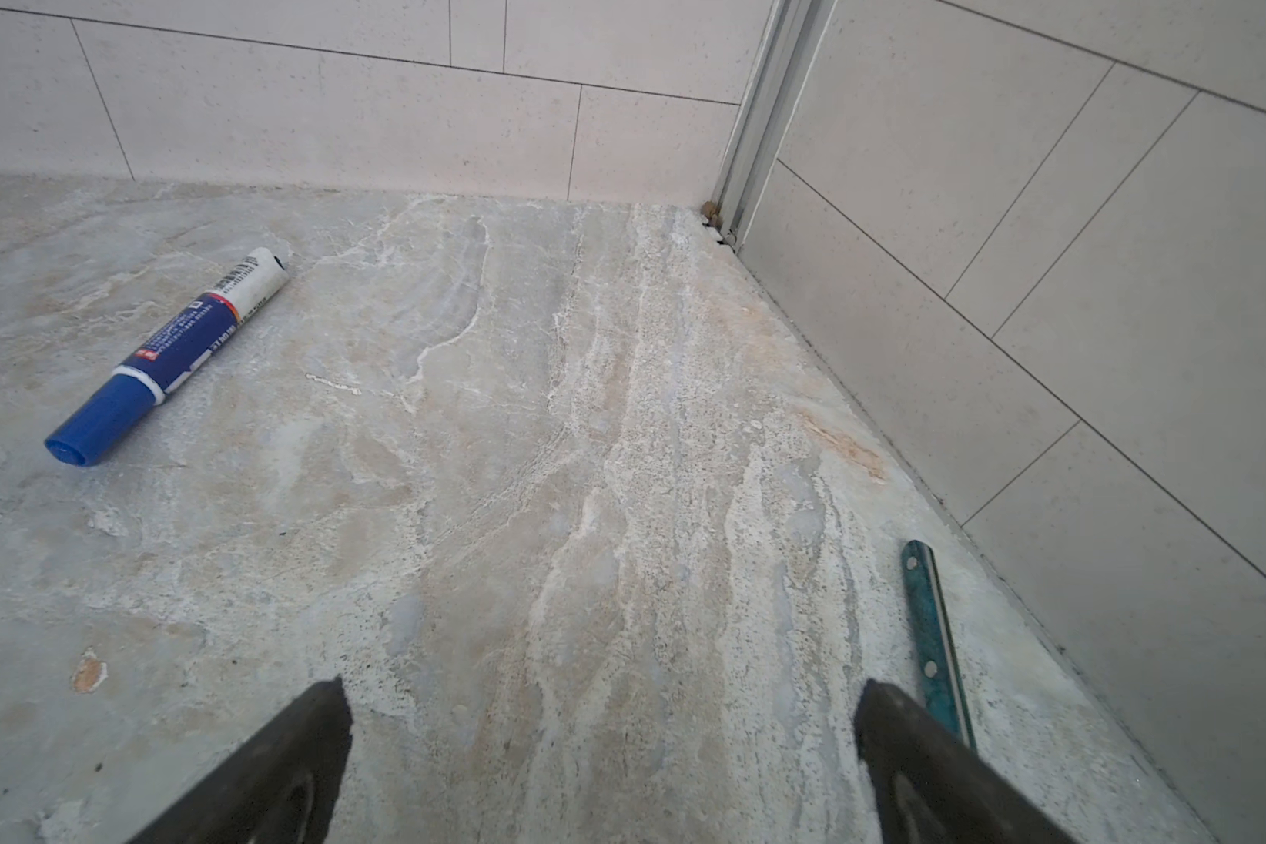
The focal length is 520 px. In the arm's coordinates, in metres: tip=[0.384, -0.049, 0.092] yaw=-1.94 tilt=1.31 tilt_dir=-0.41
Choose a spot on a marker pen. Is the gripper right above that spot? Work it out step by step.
Marker pen: at (165, 355)
Going straight down, the gripper lands at: (546, 832)
Error right in the picture ≈ -0.172 m
Error up in the picture ≈ 0.143 m
Picture right, in the arm's axes = (cos(yaw), sin(yaw)) = (cos(-1.94), sin(-1.94)) = (-0.361, -0.933)
Picture up, in the arm's axes = (-sin(yaw), cos(yaw)) = (0.933, -0.361)
Move = error right × picture right + error up × picture up = -0.172 × (-0.361, -0.933) + 0.143 × (0.933, -0.361) = (0.196, 0.109) m
Goal = tip + move = (0.384, -0.049) + (0.196, 0.109) = (0.580, 0.060) m
Distance to move = √(0.196² + 0.109²) = 0.224 m
Lined up (within 0.02 m)? 0.224 ≥ 0.02, so no
